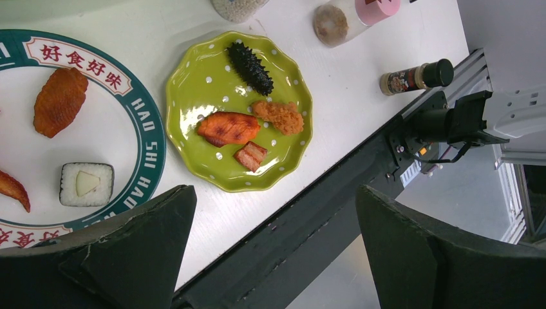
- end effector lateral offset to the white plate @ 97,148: Left: 18.1 centimeters.
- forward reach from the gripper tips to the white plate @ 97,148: 10.5 centimeters.
